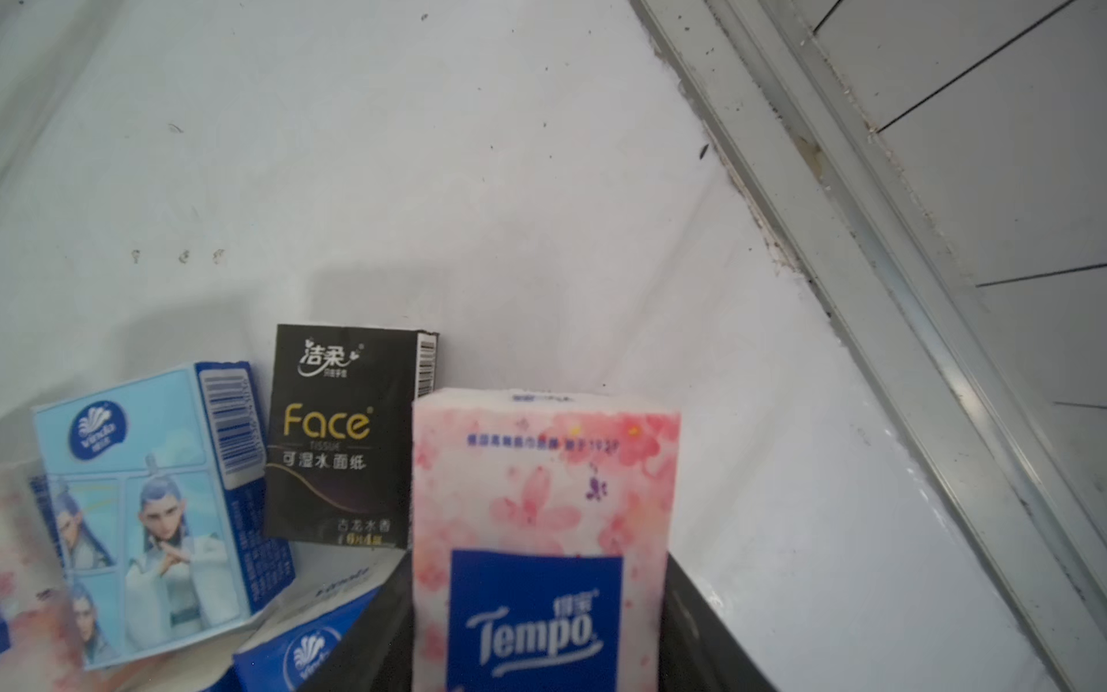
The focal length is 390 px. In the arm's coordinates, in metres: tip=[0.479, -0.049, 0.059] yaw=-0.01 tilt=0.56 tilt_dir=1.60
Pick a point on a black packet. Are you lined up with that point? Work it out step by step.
Black packet: at (343, 431)
Where the gripper would land: (542, 567)
Error right in the image ≈ -0.059 m
Error up in the image ≈ 0.028 m
Image right, in the arm's axes = (cos(yaw), sin(yaw)) = (cos(-0.01), sin(-0.01)) = (1.000, -0.010)
Image up, in the arm's axes = (-sin(yaw), cos(yaw)) = (0.010, 1.000)
Move = error right × image right + error up × image up = -0.059 × (1.000, -0.010) + 0.028 × (0.010, 1.000) = (-0.059, 0.029) m
Target = tip + move = (0.479, -0.049) + (-0.059, 0.029) = (0.420, -0.020) m
Length of the move = √((-0.059)² + 0.029²) = 0.066 m
Lined up (within 0.02 m)? 0.066 ≥ 0.02, so no
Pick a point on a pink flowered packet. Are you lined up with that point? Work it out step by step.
Pink flowered packet: at (539, 480)
Where the gripper would land: (542, 567)
Error right in the image ≈ 0.001 m
Error up in the image ≈ 0.026 m
Image right, in the arm's axes = (cos(yaw), sin(yaw)) = (cos(-0.01), sin(-0.01)) = (1.000, -0.010)
Image up, in the arm's axes = (-sin(yaw), cos(yaw)) = (0.010, 1.000)
Move = error right × image right + error up × image up = 0.001 × (1.000, -0.010) + 0.026 × (0.010, 1.000) = (0.001, 0.026) m
Target = tip + move = (0.479, -0.049) + (0.001, 0.026) = (0.480, -0.023) m
Length of the move = √(0.001² + 0.026²) = 0.026 m
Lined up (within 0.02 m)? 0.026 ≥ 0.02, so no
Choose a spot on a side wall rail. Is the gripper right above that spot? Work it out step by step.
Side wall rail: at (868, 288)
Where the gripper would land: (542, 567)
Error right in the image ≈ 0.119 m
Error up in the image ≈ 0.076 m
Image right, in the arm's axes = (cos(yaw), sin(yaw)) = (cos(-0.01), sin(-0.01)) = (1.000, -0.010)
Image up, in the arm's axes = (-sin(yaw), cos(yaw)) = (0.010, 1.000)
Move = error right × image right + error up × image up = 0.119 × (1.000, -0.010) + 0.076 × (0.010, 1.000) = (0.120, 0.075) m
Target = tip + move = (0.479, -0.049) + (0.120, 0.075) = (0.599, 0.026) m
Length of the move = √(0.120² + 0.075²) = 0.142 m
Lined up (within 0.02 m)? 0.142 ≥ 0.02, so no
